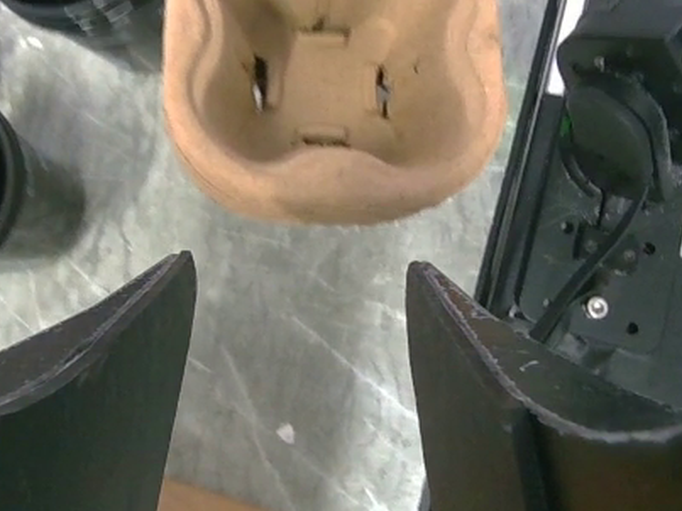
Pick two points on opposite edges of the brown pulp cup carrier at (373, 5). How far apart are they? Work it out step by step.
True size: about 10.5 cm
Edge pixels: (166, 5), (496, 5)
Size in the image = 496 - 166 = 330 px
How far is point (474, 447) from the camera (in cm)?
8.6
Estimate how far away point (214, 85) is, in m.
0.204
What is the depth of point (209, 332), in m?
0.349
